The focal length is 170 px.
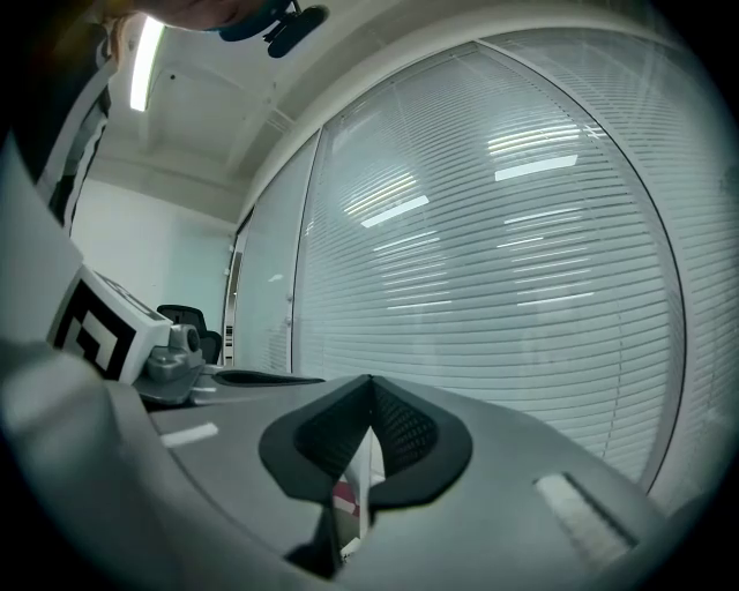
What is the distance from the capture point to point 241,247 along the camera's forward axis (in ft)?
6.668

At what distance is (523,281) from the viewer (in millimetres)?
259

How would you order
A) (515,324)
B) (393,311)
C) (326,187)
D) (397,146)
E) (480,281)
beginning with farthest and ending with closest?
(326,187), (397,146), (393,311), (480,281), (515,324)

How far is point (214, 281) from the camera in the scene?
1.840m

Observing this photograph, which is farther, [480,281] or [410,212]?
[410,212]

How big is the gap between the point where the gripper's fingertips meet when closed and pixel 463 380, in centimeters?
29.3

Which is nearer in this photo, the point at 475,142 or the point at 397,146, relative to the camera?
the point at 475,142

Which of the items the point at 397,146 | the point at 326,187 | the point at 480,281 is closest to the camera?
the point at 480,281

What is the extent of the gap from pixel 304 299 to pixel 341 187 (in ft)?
1.515

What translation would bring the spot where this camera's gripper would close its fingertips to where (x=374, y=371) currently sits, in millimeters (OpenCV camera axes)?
(15, 149, 307)

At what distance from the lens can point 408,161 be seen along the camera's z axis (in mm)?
444

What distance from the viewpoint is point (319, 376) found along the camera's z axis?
0.521 metres

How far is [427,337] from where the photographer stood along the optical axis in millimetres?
353

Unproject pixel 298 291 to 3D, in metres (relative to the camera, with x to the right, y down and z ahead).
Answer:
(-0.291, 0.003, 0.663)

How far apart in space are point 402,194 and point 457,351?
41.6 cm

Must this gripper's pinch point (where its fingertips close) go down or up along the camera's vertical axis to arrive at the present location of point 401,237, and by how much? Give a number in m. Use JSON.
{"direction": "up", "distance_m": 0.189}

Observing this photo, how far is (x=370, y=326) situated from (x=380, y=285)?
4.26 inches

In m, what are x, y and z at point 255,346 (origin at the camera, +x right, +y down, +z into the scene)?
(-0.684, 0.333, 0.891)

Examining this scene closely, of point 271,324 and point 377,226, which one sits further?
point 271,324

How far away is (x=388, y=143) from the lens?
504 millimetres

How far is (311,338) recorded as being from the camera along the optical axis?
576 millimetres

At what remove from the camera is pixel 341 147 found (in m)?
0.697

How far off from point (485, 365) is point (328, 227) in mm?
630

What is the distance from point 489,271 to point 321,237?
22.15 inches

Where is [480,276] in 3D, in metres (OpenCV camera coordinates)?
(0.215, -0.028, 0.308)

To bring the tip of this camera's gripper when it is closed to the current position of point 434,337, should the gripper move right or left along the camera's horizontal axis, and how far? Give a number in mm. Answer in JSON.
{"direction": "right", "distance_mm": 139}

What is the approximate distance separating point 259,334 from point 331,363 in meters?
0.633
